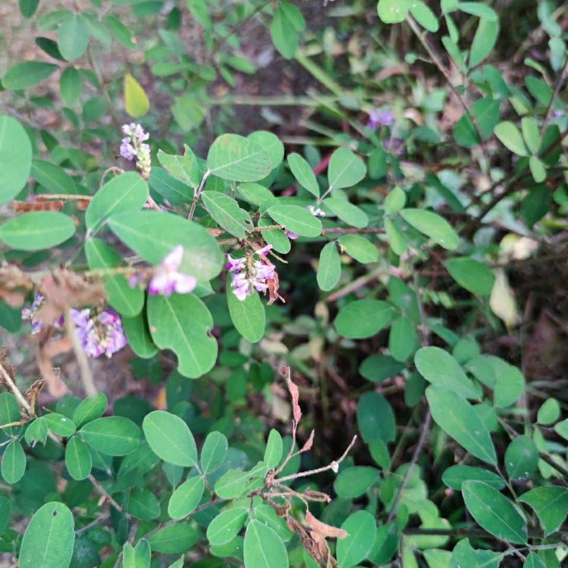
### I'm curious how wide the curled dry leaf at x=67, y=294 is. (in cm) No need to be exact. Format: JSON
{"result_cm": 1}

### How far do you reckon the thin twig at x=447, y=76 is from the small green leaflet at x=494, y=512? (in cm) No need to be exact. Format: JSON
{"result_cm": 18}

### Give the true size of the small green leaflet at x=494, y=512 along its longest axis. (in cm) No need to be exact. Format: JSON
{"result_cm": 3}

### Does the width of the purple flower at x=99, y=332 exceed 3 centimeters? Format: JSON
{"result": false}

### Which is the far one, the purple flower at x=99, y=332 or the small green leaflet at x=494, y=512? Format: JSON
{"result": "small green leaflet"}

